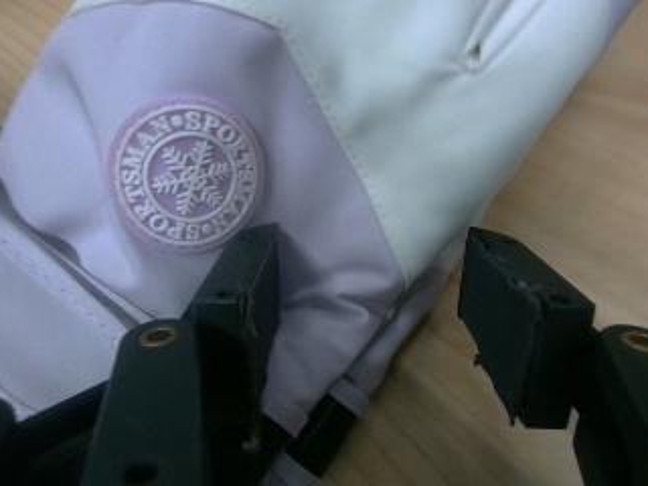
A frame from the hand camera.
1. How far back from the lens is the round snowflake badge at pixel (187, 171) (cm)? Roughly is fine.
It's roughly 9 centimeters from the lens.
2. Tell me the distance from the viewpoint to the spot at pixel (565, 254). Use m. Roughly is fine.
Approximately 0.12 meters.
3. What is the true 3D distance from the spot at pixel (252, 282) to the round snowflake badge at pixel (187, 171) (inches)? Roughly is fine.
That's roughly 1 inch.
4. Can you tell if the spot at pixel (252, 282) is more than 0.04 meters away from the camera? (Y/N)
Y
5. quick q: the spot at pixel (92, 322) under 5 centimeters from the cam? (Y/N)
N
